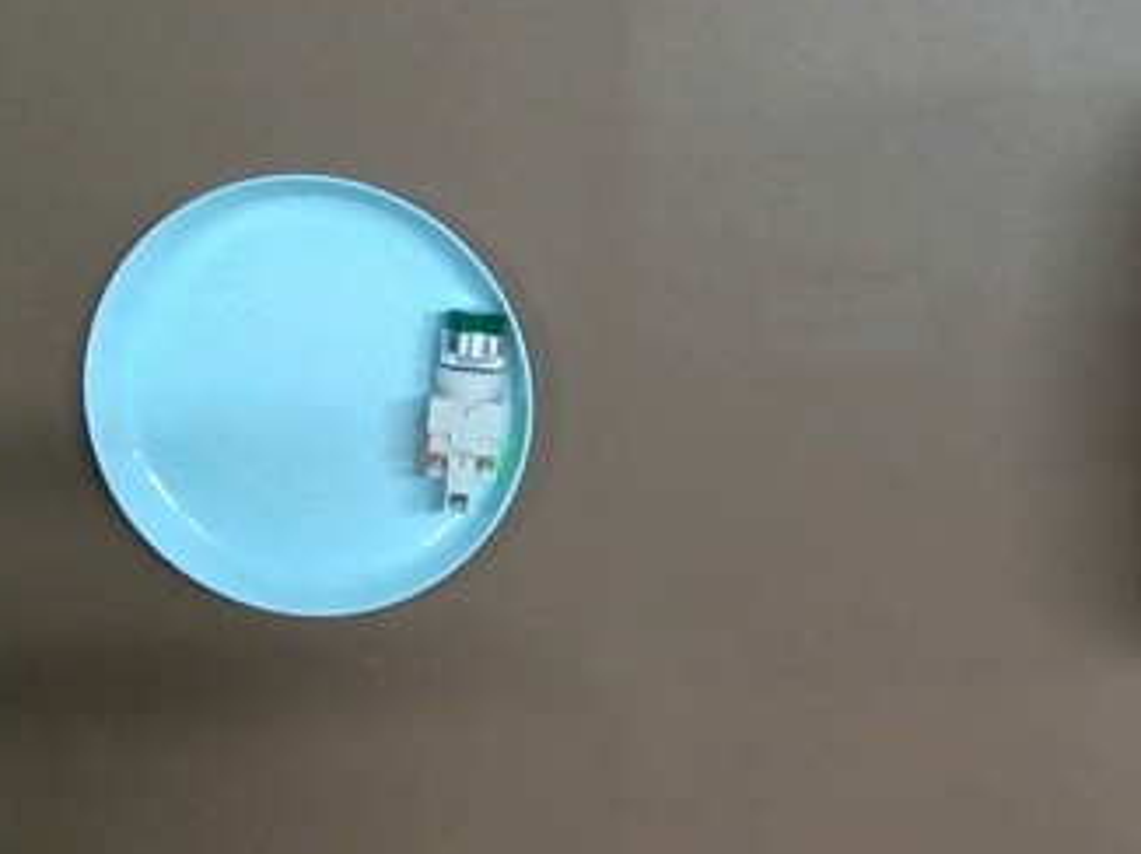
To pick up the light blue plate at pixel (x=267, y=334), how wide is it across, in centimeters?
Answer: 19 cm
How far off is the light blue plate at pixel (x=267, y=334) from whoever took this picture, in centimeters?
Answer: 57 cm
